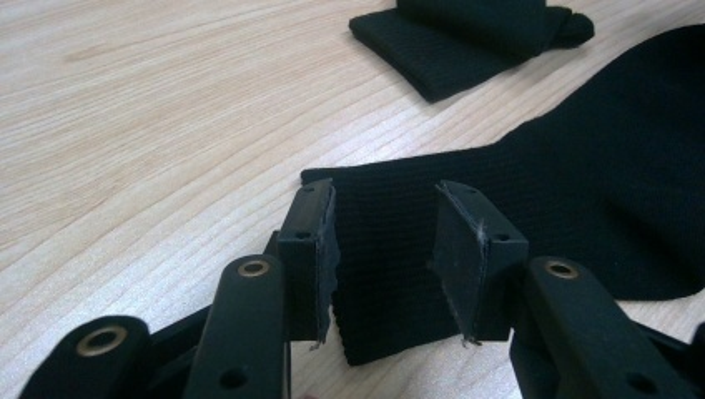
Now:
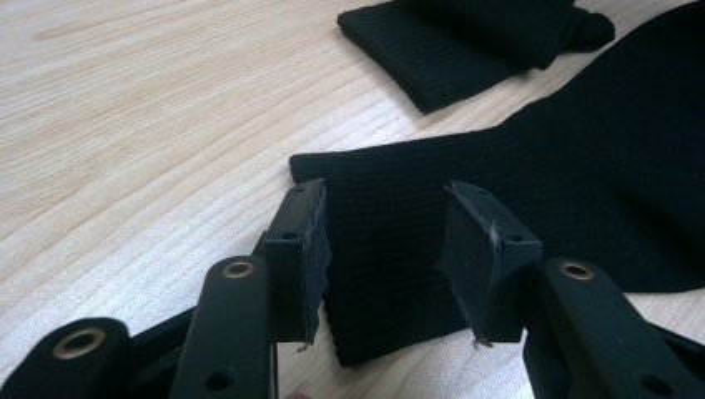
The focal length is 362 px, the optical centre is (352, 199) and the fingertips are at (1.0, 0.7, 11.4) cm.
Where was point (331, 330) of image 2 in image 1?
[339, 332]
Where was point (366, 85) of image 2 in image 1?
[373, 104]
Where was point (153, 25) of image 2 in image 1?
[173, 48]
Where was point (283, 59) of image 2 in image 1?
[295, 79]
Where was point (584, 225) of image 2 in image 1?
[576, 236]
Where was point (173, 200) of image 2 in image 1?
[193, 210]
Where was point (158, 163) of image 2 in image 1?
[179, 176]
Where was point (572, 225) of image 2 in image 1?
[565, 236]
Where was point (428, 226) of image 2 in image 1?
[429, 237]
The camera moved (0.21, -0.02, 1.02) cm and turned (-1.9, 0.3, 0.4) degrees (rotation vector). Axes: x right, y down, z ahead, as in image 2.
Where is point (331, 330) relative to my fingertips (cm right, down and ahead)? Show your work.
Same point in image 1: (339, 332)
Lens distortion: small, but the shift is too small to rely on once the turn is undone
Depth by eye: about 11.3 cm
Right of the camera = (x - centre x) * depth / focal length = (331 - 352) * 11.3 / 362 = -0.7 cm
Down from the camera = (y - centre y) * depth / focal length = (330 - 199) * 11.3 / 362 = 4.1 cm
From the fingertips = (right, down, depth) - fingertips = (-0.7, 4.1, 11.3) - (1.0, 0.7, 11.4) = (-1.7, 3.4, -0.1) cm
Between the fingers? no
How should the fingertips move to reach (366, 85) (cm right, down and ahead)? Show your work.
Same point in image 1: (373, 104)
Lens distortion: small
Corrected for the turn = (373, 104) rotated by (1.9, -0.3, -0.4) degrees = (371, 91)
Parallax in y = 91 - 85 = 6 px, too small to triangulate
Depth by eye: about 16.9 cm
Right of the camera = (x - centre x) * depth / focal length = (366 - 352) * 16.9 / 362 = 0.7 cm
Down from the camera = (y - centre y) * depth / focal length = (85 - 199) * 16.9 / 362 = -5.3 cm
From the fingertips = (right, down, depth) - fingertips = (0.7, -5.3, 16.9) - (1.0, 0.7, 11.4) = (-0.3, -6.0, 5.5) cm
Between the fingers? no
